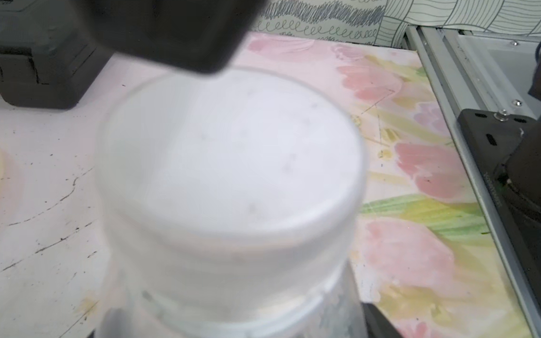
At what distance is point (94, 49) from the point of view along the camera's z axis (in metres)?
0.321

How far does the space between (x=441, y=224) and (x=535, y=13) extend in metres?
0.403

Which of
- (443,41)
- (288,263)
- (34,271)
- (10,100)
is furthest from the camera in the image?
(443,41)

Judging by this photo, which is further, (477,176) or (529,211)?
(477,176)

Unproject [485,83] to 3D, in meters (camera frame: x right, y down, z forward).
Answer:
(0.252, -0.097, 0.396)

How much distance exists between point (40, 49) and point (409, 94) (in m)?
0.377

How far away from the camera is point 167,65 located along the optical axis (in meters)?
0.033

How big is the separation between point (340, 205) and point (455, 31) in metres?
0.551

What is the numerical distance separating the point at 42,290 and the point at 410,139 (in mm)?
319

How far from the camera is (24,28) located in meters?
0.278

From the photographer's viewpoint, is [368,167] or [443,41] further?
[443,41]

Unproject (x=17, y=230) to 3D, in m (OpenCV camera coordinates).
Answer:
(-0.180, 0.041, 0.216)

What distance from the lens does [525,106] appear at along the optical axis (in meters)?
0.363

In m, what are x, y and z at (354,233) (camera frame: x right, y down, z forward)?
(0.058, 0.042, 0.241)

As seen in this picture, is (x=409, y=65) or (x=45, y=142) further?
(x=409, y=65)

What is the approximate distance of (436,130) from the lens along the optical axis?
0.334m

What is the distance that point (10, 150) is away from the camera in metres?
0.263

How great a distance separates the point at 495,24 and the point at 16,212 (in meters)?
0.620

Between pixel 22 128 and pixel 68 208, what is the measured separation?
4.56 inches

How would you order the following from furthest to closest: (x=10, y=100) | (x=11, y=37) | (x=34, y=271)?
(x=10, y=100)
(x=11, y=37)
(x=34, y=271)

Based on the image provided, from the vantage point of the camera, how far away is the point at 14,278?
195 millimetres

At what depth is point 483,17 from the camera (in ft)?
1.577

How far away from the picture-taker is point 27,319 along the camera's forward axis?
182 millimetres
